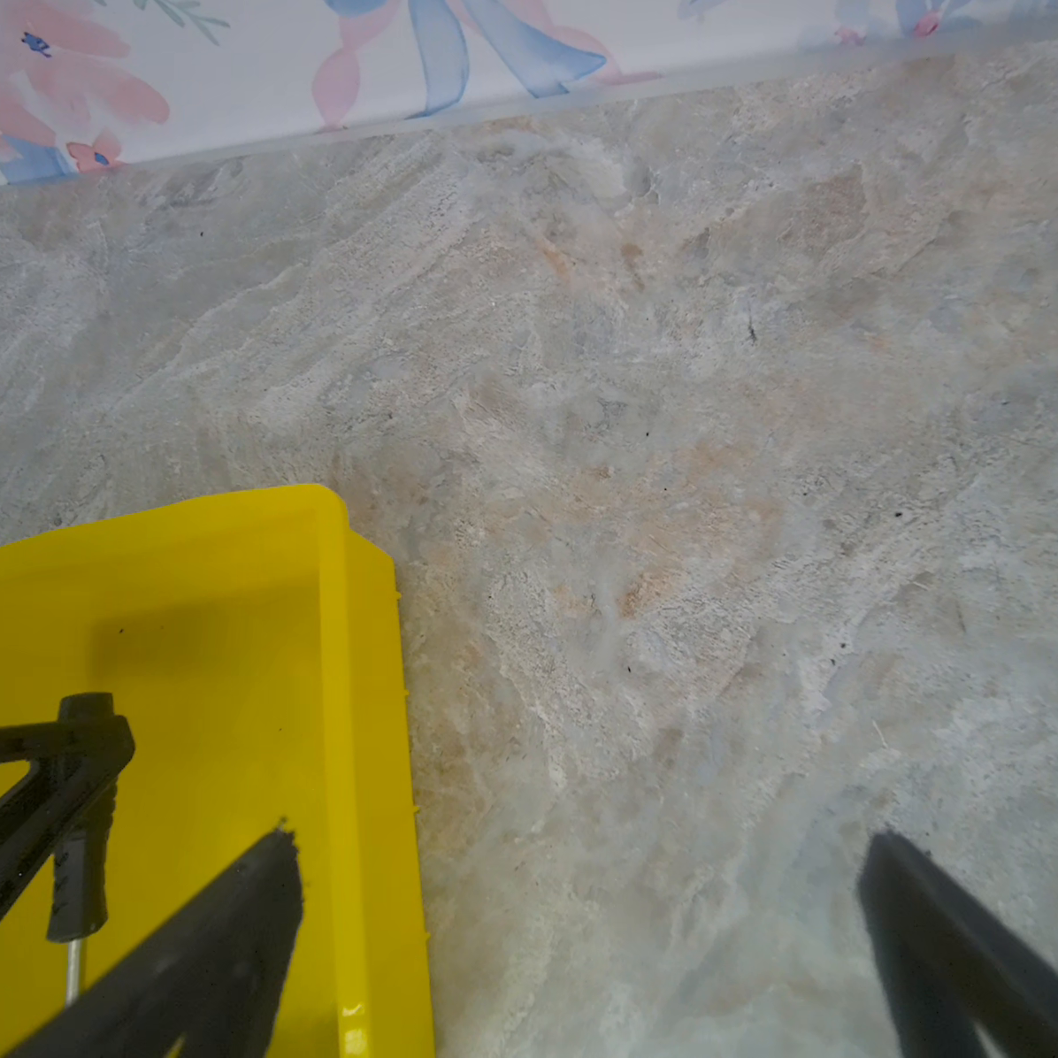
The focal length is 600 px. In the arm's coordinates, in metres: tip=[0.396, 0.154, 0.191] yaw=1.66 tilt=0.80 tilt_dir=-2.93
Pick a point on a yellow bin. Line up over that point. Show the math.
Yellow bin: pixel (217, 609)
Where the gripper would land: (627, 783)
Offset right in the picture ≈ -0.201 m
Offset up in the picture ≈ 0.075 m
Picture right, in the arm's axes = (cos(yaw), sin(yaw)) = (cos(1.66), sin(1.66)) = (-0.089, 0.996)
Picture up, in the arm's axes = (-sin(yaw), cos(yaw)) = (-0.996, -0.089)
Move = offset right · picture right + offset up · picture up = -0.201 · (-0.089, 0.996) + 0.075 · (-0.996, -0.089) = (-0.057, -0.207) m
Goal = tip + move = (0.396, 0.154) + (-0.057, -0.207) = (0.339, -0.053) m
Length of the move = √((-0.057)² + (-0.207)²) = 0.215 m
Lined up already (within 0.02 m)? 0.215 ≥ 0.02, so no
